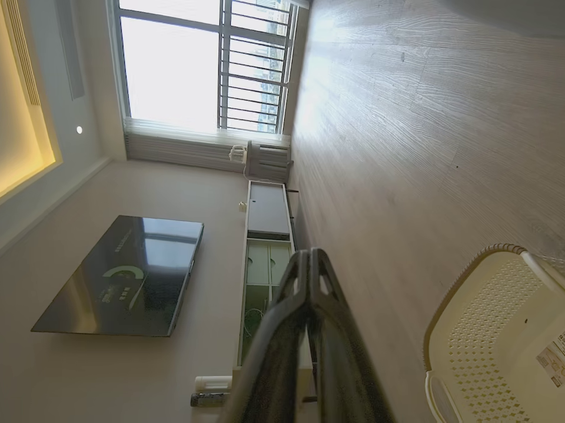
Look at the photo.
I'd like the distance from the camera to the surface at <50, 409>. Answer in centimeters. 152.2
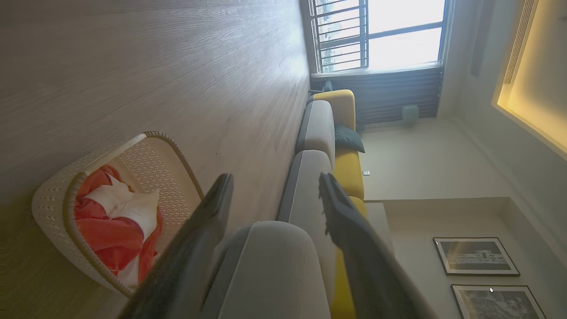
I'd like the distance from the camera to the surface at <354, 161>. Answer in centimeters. 260.3
